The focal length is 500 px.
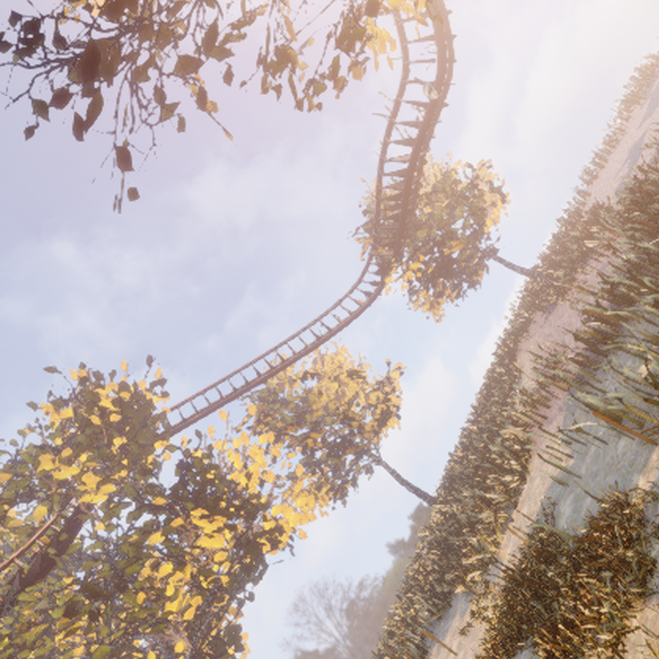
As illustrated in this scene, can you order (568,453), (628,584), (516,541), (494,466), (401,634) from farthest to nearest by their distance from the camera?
(401,634) > (494,466) > (516,541) > (568,453) > (628,584)

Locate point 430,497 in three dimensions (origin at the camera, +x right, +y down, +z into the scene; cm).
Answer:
(589, 968, 3102)

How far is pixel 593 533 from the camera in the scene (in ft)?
28.1

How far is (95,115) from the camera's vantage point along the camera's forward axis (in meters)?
6.31

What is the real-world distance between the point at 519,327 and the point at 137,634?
24.4m

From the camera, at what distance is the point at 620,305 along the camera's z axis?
47.7 ft

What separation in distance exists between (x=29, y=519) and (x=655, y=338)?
22.7m

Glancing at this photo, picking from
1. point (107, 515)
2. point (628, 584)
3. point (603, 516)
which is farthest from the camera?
point (107, 515)

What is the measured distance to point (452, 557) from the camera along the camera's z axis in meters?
20.9

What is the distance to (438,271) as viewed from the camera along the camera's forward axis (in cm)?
2800

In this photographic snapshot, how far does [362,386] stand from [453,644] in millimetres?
20148

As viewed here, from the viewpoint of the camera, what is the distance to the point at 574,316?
65.9 ft

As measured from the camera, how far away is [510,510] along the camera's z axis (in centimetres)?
1697

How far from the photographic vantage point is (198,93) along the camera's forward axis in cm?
746

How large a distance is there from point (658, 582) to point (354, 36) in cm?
854

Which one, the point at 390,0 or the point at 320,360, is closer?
the point at 390,0

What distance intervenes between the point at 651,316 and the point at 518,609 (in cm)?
685

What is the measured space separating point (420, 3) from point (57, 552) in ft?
71.6

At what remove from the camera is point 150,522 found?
1980cm

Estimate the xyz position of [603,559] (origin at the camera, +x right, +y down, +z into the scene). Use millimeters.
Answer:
(3945, 3255, 7754)

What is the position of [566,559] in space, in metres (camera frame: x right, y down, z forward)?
(4.17, 3.97, 9.45)

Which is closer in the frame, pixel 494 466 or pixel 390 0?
pixel 390 0

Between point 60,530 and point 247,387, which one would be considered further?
point 247,387
